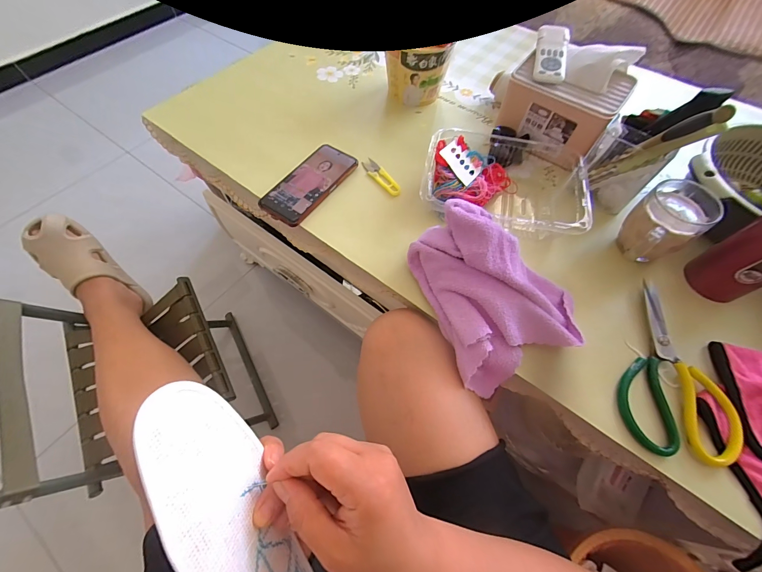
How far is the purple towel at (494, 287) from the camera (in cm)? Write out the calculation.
Edge pixels: (447, 199), (531, 344)
True size ≈ 21.1 cm
Size in pixels = √((531 - 447)² + (344 - 199)²) = 168 px
Focal length ≈ 320 px
Distance from the camera = focal length · true size / size in pixels = 320 · 21.1 / 168 = 40.2 cm
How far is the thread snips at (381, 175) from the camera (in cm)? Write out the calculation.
Edge pixels: (363, 161), (399, 194)
True size ≈ 8.1 cm
Size in pixels = √((399 - 363)² + (194 - 161)²) = 49 px
Distance from the camera = focal length · true size / size in pixels = 320 · 8.1 / 49 = 52.9 cm
